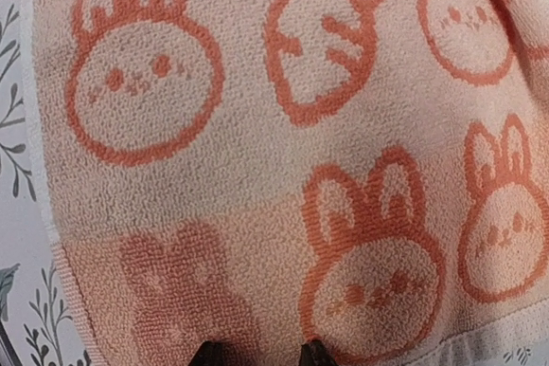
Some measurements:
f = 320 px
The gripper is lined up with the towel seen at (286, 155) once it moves seven millimetres to the right and fifty-eight millimetres up.
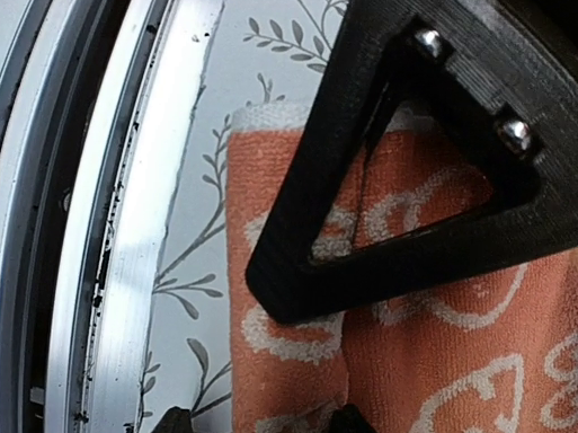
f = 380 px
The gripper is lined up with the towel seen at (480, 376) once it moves sixty-six millimetres to the right and six millimetres up.
